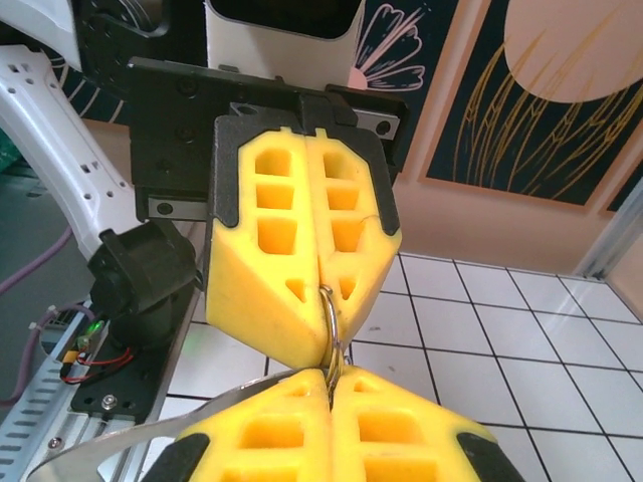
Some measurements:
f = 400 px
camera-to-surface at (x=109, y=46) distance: 22 centimetres
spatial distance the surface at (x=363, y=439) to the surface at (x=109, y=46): 24 centimetres
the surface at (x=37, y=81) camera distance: 34 centimetres
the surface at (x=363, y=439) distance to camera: 7 centimetres
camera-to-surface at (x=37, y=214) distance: 58 centimetres
